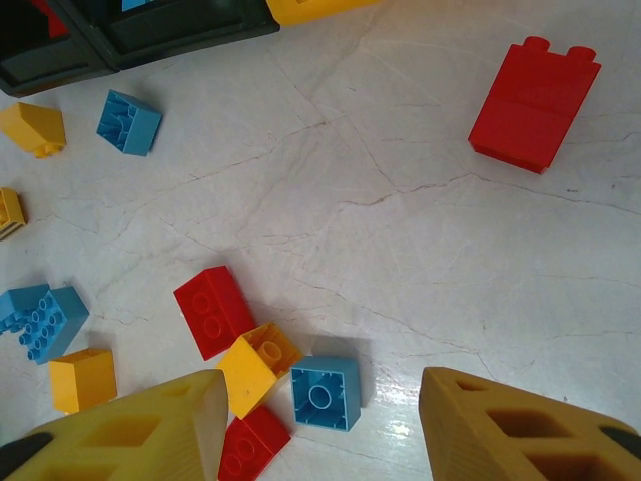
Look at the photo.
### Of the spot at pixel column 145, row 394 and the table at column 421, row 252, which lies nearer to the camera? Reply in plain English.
The spot at pixel column 145, row 394 is closest.

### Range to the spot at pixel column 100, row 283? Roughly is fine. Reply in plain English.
Approximately 313 millimeters.

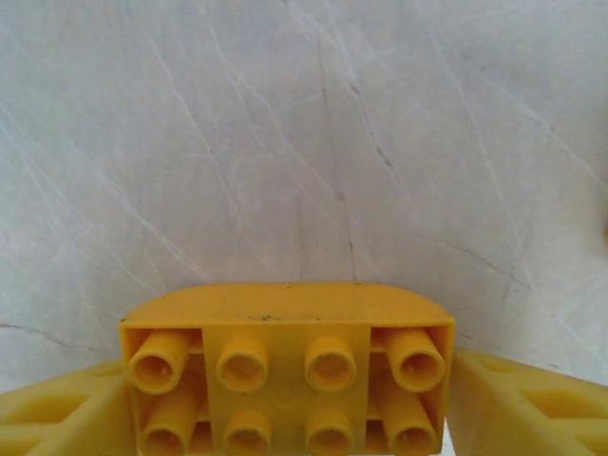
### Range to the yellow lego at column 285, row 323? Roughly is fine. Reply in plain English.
Approximately 68 millimeters.

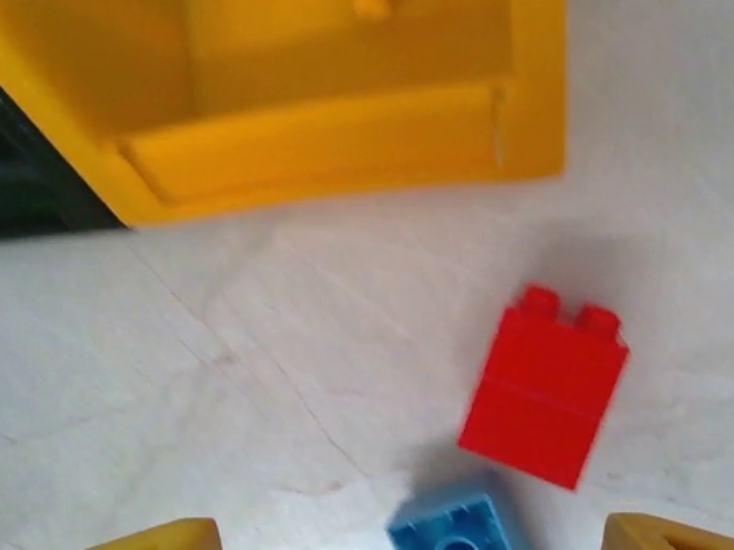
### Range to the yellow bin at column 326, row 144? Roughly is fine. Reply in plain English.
Approximately 156 millimeters.

